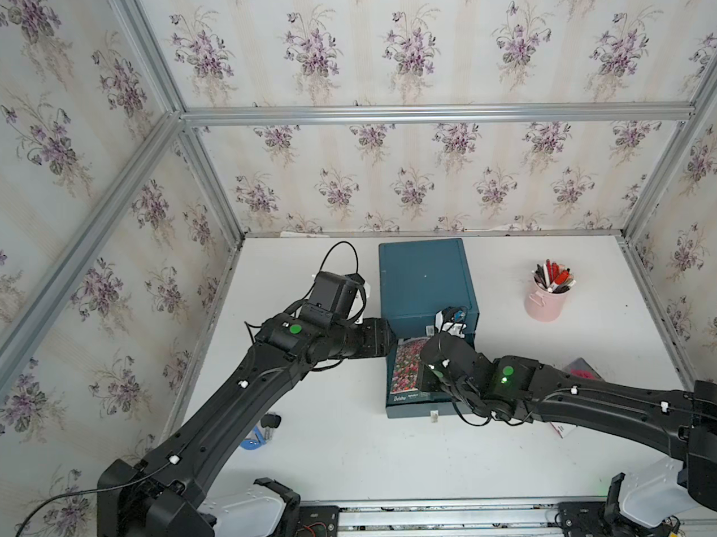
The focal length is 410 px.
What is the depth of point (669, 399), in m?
0.460
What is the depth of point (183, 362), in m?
0.991
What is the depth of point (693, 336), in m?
1.018
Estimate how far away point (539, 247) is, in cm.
122.7
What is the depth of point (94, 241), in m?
0.679
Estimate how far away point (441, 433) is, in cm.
85.0
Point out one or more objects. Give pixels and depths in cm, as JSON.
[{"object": "pink pen cup", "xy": [543, 305], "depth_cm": 97.3}, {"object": "blue keychain with key", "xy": [269, 422], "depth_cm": 84.3}, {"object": "red and black pens", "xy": [548, 275], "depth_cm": 100.1}]
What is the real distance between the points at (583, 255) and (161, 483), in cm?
109.9
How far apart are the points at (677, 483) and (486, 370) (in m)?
0.261
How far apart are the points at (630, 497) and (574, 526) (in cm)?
17.8
